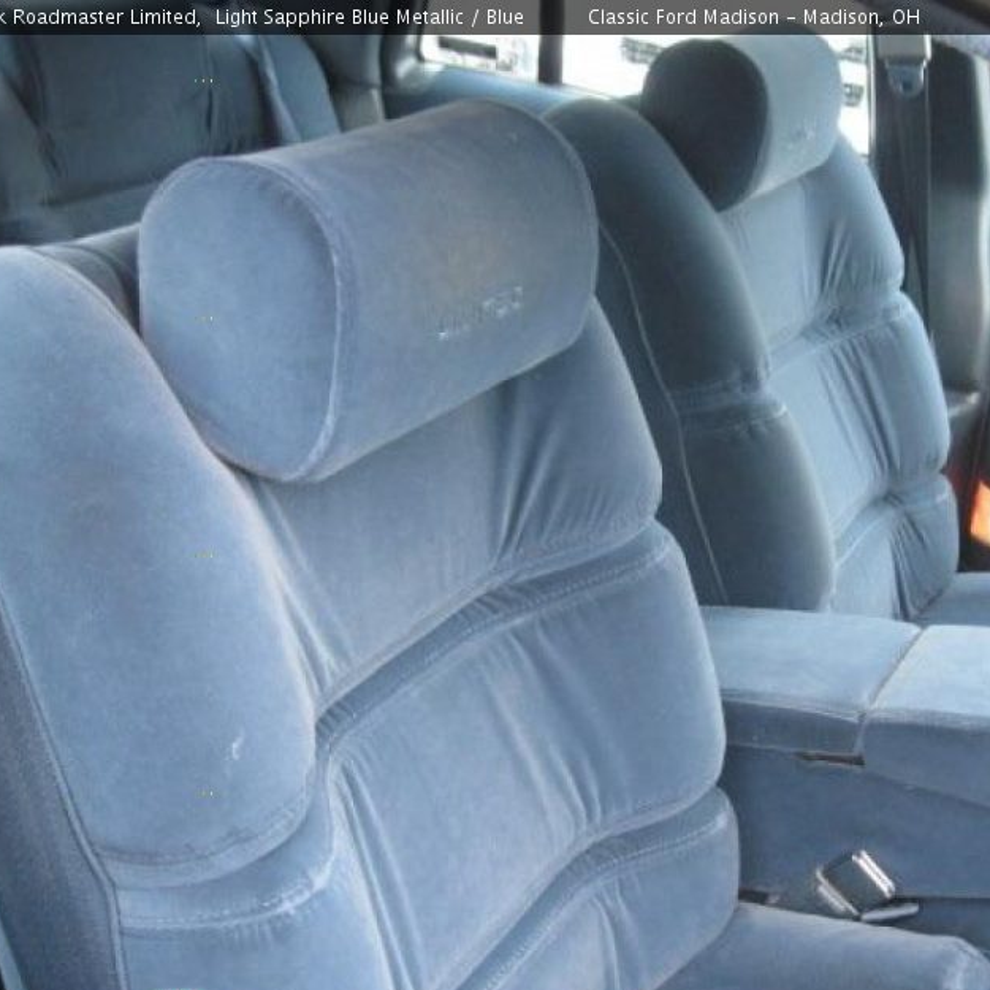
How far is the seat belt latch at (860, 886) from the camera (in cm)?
169.1
